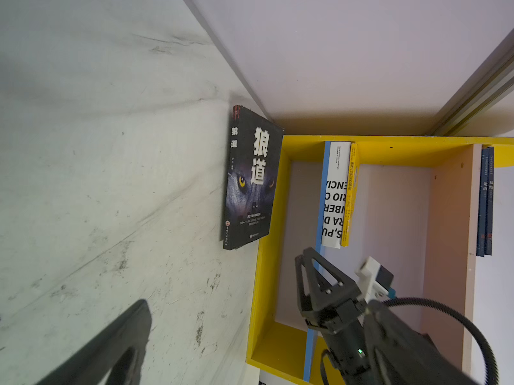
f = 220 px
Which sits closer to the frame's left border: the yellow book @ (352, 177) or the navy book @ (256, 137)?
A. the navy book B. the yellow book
A
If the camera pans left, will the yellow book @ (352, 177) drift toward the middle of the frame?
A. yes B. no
B
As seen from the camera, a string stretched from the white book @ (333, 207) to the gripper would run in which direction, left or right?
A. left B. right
A
